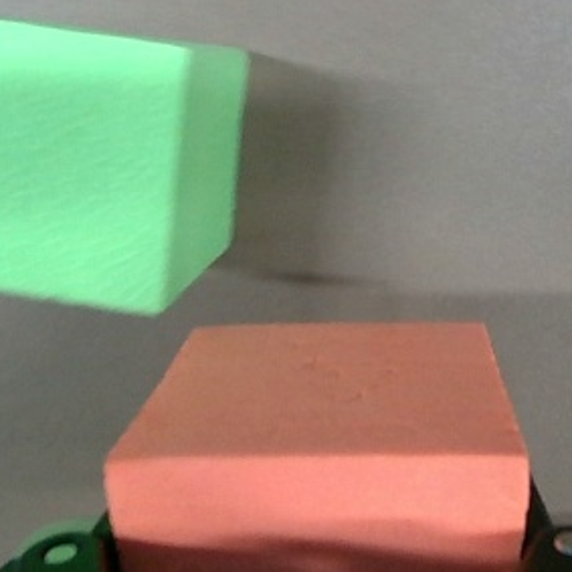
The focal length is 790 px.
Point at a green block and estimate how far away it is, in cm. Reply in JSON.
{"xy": [71, 154], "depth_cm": 17.4}
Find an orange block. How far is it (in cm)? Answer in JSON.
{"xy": [318, 480], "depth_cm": 10.8}
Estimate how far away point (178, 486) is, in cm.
11.0
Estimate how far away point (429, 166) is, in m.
0.229
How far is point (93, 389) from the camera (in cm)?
24.2
